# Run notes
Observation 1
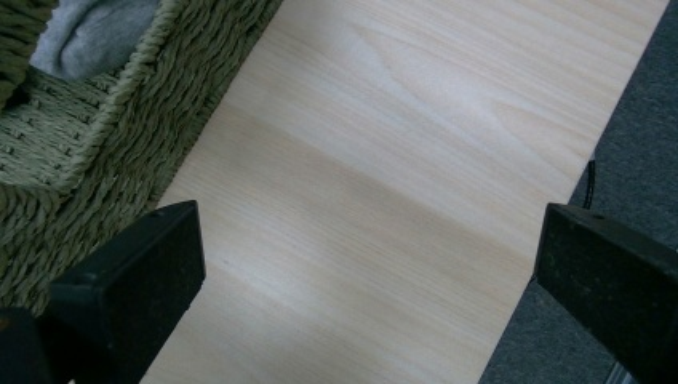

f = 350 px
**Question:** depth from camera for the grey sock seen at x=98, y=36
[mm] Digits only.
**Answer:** 141

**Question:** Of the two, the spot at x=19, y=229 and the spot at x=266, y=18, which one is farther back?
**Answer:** spot at x=266, y=18

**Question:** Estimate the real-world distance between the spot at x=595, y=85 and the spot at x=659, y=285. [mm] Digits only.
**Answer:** 164

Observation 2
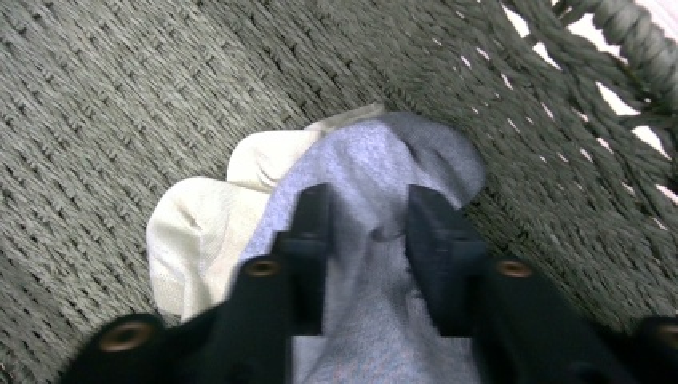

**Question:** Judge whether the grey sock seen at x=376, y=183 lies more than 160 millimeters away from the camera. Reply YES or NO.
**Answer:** NO

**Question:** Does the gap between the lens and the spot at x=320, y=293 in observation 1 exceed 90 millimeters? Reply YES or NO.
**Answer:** YES

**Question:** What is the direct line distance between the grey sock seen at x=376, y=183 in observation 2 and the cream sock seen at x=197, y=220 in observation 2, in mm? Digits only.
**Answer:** 103

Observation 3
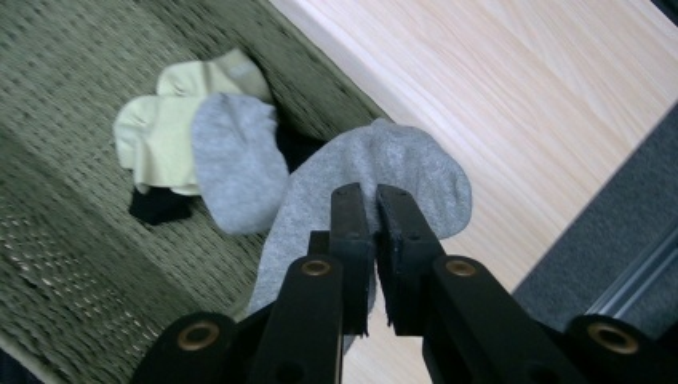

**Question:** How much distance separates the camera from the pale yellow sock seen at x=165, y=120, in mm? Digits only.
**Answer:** 293

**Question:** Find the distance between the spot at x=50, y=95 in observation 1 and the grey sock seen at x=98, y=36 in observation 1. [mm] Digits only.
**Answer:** 77

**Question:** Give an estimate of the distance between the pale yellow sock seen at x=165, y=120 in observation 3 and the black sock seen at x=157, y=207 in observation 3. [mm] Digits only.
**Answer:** 73

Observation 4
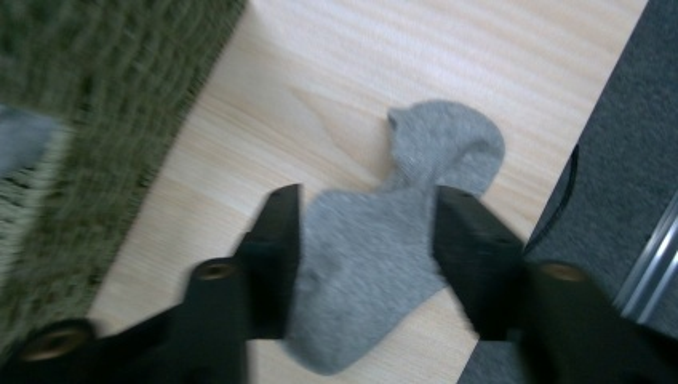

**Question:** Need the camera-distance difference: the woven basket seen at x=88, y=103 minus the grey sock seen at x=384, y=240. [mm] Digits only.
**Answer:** -48

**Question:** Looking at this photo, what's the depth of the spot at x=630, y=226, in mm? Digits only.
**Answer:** 815

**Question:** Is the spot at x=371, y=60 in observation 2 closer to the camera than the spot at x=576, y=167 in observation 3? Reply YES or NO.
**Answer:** YES

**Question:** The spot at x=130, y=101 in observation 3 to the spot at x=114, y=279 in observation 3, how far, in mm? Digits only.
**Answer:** 165

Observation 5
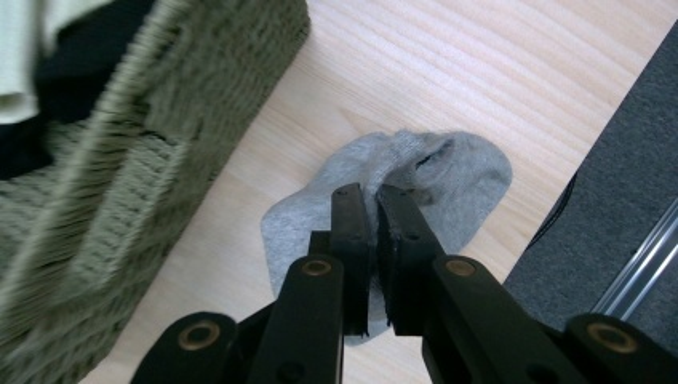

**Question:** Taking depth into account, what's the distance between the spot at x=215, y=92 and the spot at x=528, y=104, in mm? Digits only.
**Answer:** 181

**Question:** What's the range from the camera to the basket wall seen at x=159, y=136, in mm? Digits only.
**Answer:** 128

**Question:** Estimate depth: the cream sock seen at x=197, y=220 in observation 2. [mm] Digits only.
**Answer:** 170

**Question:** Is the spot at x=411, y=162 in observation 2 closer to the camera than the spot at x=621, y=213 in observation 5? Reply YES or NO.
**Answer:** YES

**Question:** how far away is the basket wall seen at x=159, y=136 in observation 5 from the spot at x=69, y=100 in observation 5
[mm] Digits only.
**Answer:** 88

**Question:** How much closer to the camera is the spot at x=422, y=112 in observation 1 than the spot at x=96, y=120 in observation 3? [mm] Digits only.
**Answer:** 132

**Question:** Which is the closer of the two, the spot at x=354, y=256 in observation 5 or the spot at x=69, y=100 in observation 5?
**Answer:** spot at x=354, y=256 in observation 5

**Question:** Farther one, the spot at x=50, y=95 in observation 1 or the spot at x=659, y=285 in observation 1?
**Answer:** spot at x=50, y=95 in observation 1

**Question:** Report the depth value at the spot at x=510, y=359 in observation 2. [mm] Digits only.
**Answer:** 52

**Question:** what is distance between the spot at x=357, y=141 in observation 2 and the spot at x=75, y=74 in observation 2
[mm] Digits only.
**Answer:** 169

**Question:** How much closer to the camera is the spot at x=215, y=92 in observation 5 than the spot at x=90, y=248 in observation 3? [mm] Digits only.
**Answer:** 176

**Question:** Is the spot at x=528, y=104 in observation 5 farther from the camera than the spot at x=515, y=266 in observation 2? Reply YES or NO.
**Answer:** YES

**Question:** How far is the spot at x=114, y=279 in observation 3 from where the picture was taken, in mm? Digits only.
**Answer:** 320

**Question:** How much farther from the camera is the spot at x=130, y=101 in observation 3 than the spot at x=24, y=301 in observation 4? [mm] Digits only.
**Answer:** 188

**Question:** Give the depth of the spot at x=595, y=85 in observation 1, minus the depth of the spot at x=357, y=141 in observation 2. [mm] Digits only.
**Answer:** 71

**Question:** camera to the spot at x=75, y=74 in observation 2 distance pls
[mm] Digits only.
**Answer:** 184

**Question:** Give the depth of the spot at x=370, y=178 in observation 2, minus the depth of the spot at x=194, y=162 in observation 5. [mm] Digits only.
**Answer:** -55

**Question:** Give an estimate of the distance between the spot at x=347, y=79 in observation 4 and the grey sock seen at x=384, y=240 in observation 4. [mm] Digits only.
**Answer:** 84

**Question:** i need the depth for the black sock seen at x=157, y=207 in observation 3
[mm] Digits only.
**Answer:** 287

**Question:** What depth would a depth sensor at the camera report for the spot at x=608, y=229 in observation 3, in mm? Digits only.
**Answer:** 1014

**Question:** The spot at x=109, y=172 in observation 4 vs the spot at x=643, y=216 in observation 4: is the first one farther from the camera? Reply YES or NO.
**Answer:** NO

